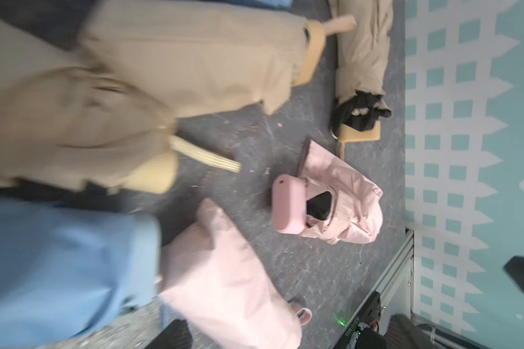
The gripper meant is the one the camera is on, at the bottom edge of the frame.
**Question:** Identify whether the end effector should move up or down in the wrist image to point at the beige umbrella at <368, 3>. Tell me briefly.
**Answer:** It's up.

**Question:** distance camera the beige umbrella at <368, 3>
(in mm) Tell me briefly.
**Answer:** About 261 millimeters from the camera.

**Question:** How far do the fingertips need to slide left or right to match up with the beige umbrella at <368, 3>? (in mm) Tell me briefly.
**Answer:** Probably 89 millimeters to the right.

